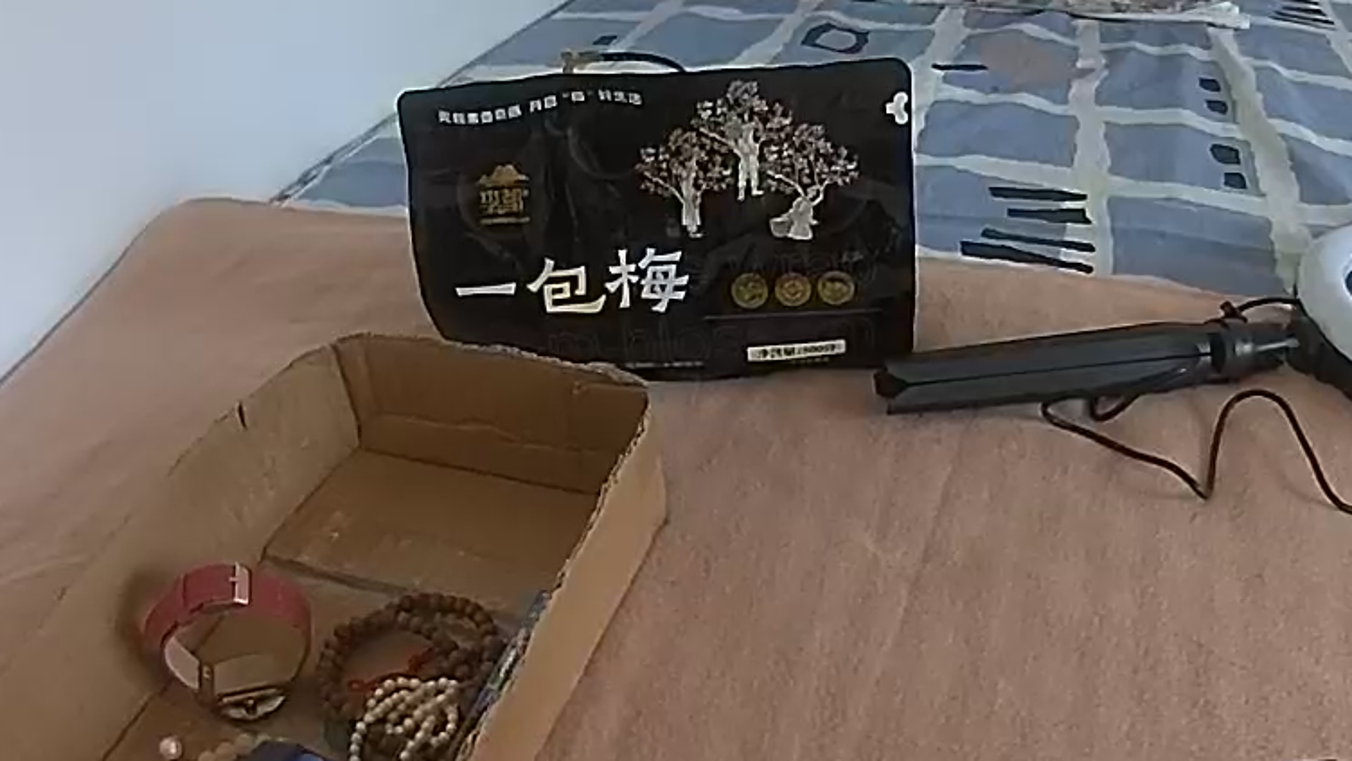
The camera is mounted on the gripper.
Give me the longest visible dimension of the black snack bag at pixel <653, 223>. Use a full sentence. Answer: The estimate for the length of the black snack bag at pixel <653, 223> is 23.4 cm.
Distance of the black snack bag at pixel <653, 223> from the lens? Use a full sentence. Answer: The black snack bag at pixel <653, 223> lies at roughly 50.1 cm from the camera.
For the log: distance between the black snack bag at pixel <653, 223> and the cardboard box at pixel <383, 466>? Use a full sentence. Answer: Going straight from the black snack bag at pixel <653, 223> to the cardboard box at pixel <383, 466> covers 16.6 cm.
